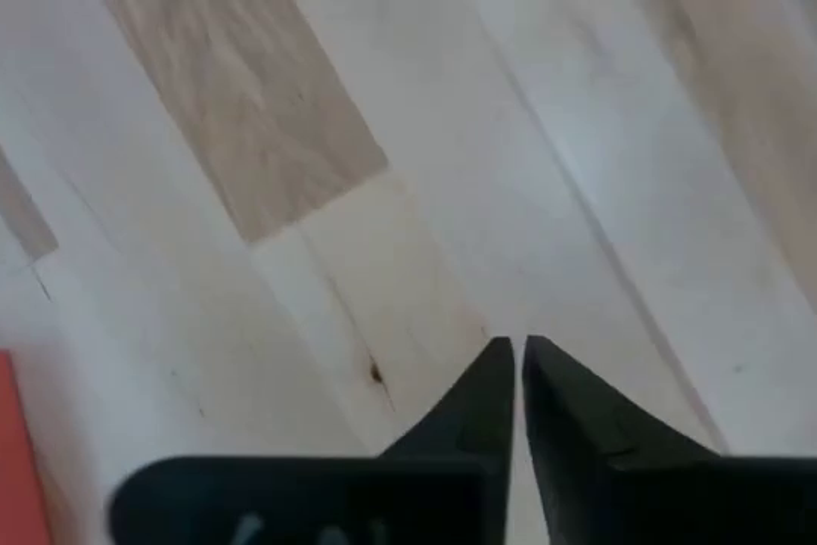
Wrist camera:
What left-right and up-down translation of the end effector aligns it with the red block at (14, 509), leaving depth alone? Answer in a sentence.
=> The planar move that aligns the end effector with the red block at (14, 509) is 12.6 centimeters left and 4.3 centimeters down.
